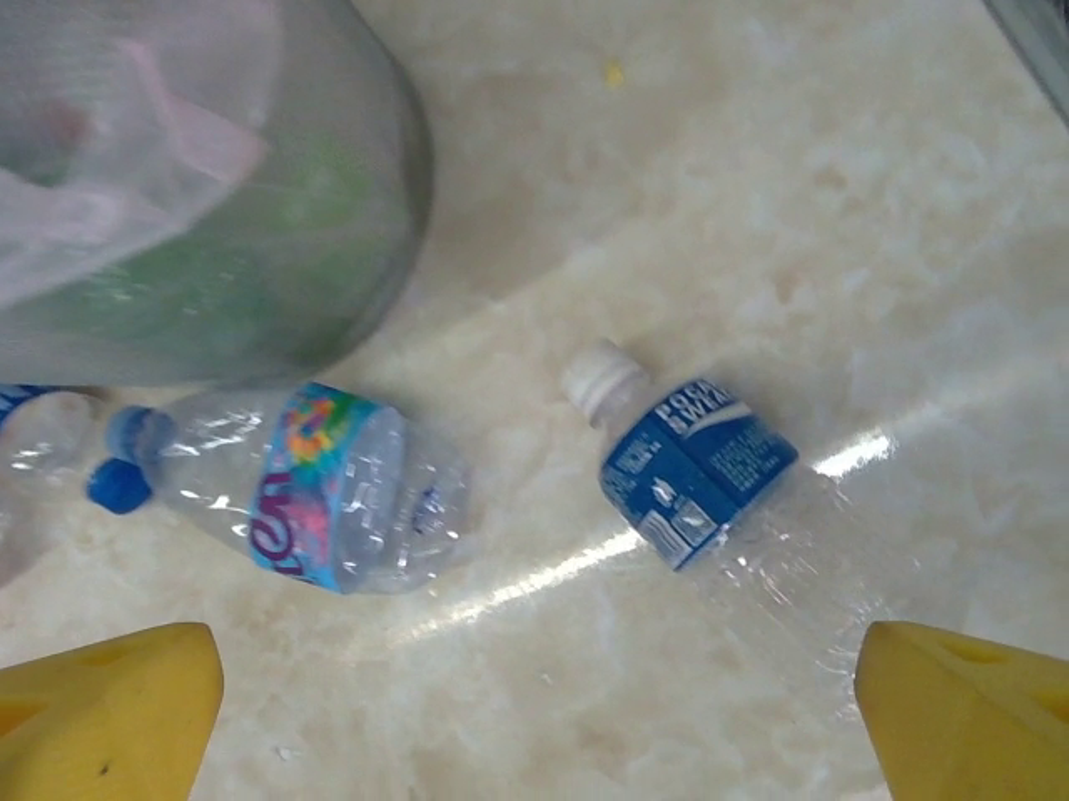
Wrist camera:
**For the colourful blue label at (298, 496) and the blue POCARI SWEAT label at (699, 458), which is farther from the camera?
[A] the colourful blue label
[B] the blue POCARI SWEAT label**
[A]

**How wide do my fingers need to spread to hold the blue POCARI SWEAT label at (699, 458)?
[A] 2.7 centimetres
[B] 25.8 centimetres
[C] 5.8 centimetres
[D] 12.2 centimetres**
[C]

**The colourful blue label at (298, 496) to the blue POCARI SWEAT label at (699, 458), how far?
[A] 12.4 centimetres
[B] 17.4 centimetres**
[B]

